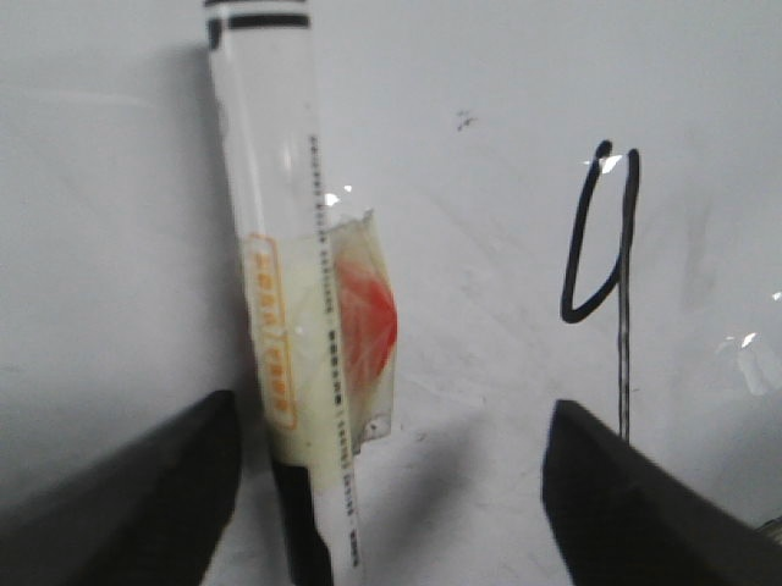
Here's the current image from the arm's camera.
Determine whether the marker seen at column 262, row 64 is within 4 inches of the end-effector fingertips.
A: No B: Yes
B: Yes
Does reaching the whiteboard seen at column 466, row 110 mean moving the hand left or right?
A: left B: right
B: right
Tell me whether the jaws would still fall short of the whiteboard seen at column 466, row 110 once pushed 3 inches along their axis.
A: Yes B: No
B: No
Should the gripper go up or down in the onboard camera view so it's aimed squarely at the whiteboard seen at column 466, row 110?
A: up B: down
A: up
